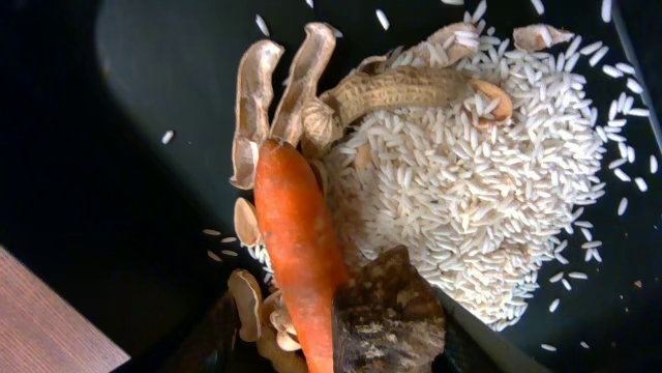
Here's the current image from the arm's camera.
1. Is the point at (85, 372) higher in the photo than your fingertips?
No.
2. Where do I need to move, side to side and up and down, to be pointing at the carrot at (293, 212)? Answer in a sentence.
Centering the claw on the carrot means moving it 10 millimetres left and 24 millimetres up.
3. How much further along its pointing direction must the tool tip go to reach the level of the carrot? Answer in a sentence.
The approach-axis offset between the TCP and the carrot is 12 millimetres.
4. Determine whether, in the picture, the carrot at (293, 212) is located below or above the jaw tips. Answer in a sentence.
The carrot at (293, 212) appears above the jaw tips in the picture.
